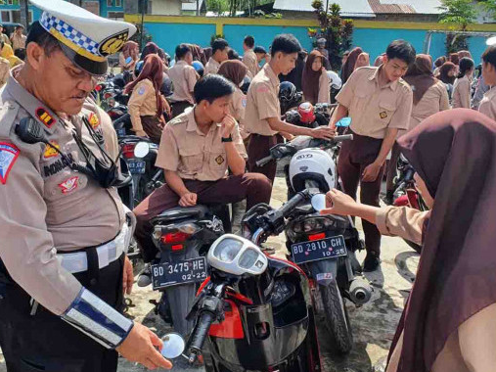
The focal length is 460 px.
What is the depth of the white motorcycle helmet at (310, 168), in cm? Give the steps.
Opposite edges: (288, 169), (335, 169)
Actual size ≈ 30.7 cm
Size in pixels = 335 - 288 = 47 px
Depth = focal length · actual size / size in pixels = 460 · 30.7 / 47 = 300.5 cm
